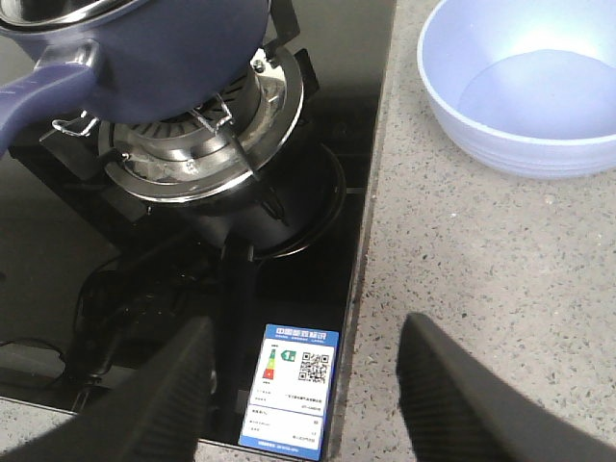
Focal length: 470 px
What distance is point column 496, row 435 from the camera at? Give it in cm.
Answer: 6.7
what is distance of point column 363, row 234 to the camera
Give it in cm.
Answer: 31.1
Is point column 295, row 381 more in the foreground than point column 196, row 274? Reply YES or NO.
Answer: YES
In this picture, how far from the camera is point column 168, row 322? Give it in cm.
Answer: 30.9
